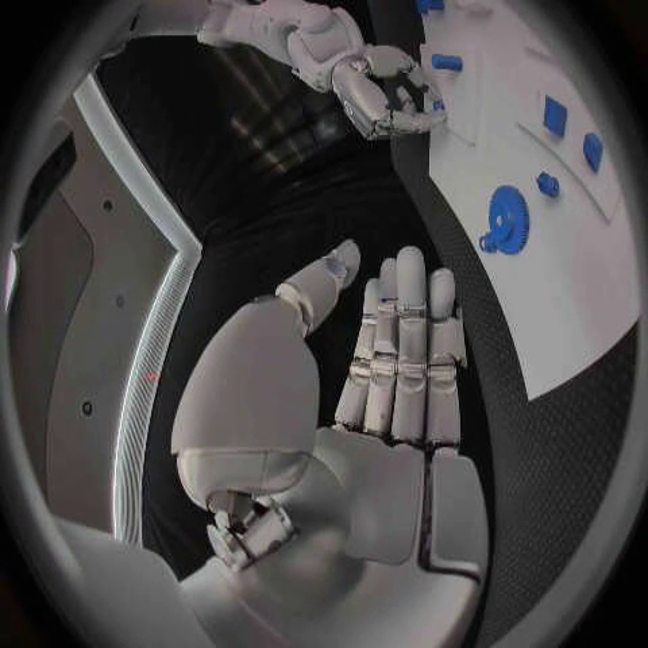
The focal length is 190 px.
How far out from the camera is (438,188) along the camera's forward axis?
29.5 centimetres

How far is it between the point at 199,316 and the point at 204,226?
2.508 ft

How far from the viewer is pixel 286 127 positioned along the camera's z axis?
871mm

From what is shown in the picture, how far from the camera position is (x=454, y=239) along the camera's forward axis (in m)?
0.286

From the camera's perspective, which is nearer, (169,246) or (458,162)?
(458,162)

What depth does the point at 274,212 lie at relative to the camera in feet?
4.280

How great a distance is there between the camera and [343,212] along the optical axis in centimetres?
104.7

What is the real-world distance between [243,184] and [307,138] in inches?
22.61

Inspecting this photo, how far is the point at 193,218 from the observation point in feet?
4.539

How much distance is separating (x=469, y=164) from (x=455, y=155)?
0.039m

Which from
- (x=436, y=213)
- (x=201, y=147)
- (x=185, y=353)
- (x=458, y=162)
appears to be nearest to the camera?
(x=458, y=162)

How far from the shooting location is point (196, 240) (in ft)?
5.067

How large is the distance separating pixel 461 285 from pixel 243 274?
1.258 metres

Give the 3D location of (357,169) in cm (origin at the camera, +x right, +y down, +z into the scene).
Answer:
(20.1, -84.4, 107.6)

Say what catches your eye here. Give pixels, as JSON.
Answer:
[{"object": "gear", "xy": [506, 218]}]

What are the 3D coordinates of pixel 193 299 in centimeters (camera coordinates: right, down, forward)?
(-119.9, -19.0, 140.6)

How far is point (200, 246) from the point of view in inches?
62.93

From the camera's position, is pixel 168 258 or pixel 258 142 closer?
pixel 258 142
